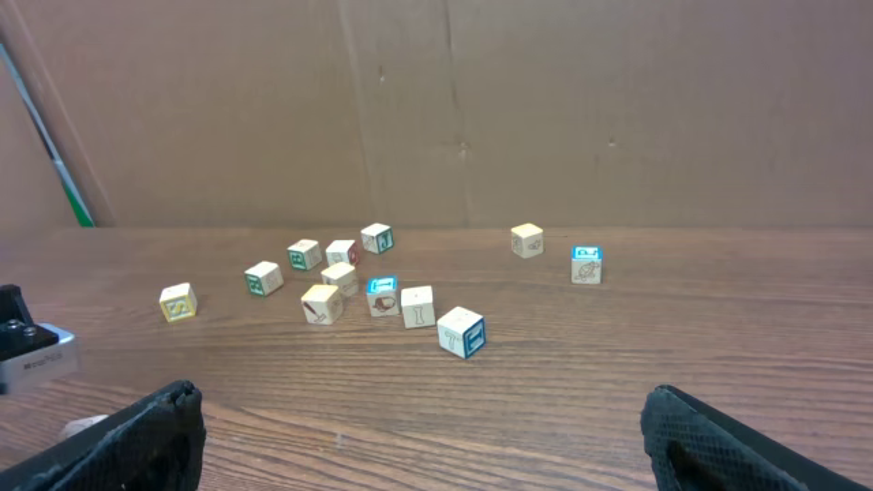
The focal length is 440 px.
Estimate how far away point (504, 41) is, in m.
0.53
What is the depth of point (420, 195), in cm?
66.0
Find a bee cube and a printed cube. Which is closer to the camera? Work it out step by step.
Bee cube: pixel (322, 299), depth ≈ 45.8 cm
Printed cube: pixel (461, 322), depth ≈ 39.0 cm
Comparison: 39.0 < 45.8
Answer: printed cube
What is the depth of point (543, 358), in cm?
37.8
